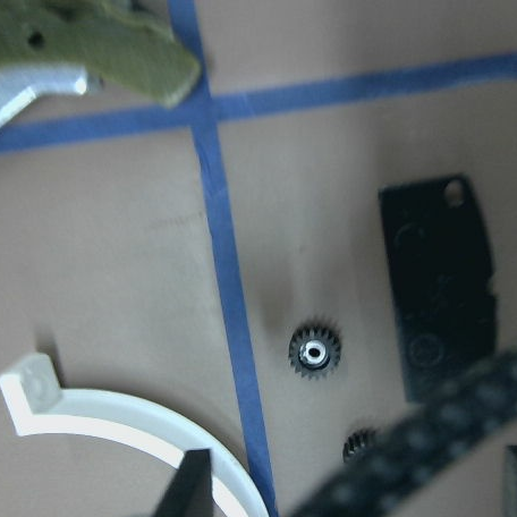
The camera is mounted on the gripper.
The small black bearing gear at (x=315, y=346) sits 0.22 metres from the camera.
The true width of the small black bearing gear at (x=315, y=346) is 0.02 metres.
